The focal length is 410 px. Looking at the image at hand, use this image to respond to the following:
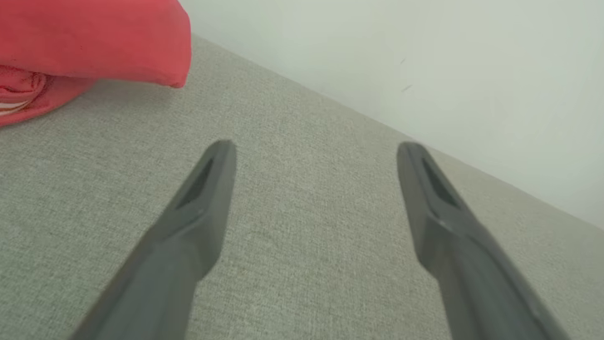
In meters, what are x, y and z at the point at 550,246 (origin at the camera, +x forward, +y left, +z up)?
(0.441, -0.273, -0.084)

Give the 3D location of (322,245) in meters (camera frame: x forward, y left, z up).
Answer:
(0.273, -0.014, -0.050)

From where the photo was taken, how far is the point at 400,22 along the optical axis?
58.9 cm

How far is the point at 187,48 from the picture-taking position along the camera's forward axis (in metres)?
0.279

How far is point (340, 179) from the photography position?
33.8 cm

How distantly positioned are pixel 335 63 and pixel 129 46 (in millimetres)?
432

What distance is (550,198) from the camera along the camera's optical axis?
2.564ft

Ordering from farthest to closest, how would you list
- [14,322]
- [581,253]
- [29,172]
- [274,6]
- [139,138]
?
[274,6]
[581,253]
[139,138]
[29,172]
[14,322]

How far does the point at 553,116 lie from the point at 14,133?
0.756m

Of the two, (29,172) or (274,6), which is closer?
(29,172)

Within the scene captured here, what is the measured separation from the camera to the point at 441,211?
0.273ft

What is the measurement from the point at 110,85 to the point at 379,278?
0.237 metres

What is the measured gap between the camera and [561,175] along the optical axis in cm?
75.1

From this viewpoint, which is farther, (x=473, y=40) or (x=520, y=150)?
(x=520, y=150)

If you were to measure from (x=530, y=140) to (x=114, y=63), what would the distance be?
70.2 cm

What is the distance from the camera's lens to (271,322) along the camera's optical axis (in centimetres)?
22.0

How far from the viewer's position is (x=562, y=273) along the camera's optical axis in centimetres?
40.7

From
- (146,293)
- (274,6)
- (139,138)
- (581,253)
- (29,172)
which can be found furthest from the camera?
(274,6)

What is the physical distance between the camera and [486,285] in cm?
7.0

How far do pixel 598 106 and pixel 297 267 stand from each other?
0.680m

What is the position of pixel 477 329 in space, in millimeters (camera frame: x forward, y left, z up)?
(67, -29, -26)

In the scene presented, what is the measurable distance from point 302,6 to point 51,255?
491mm

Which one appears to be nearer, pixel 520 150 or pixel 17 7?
pixel 17 7
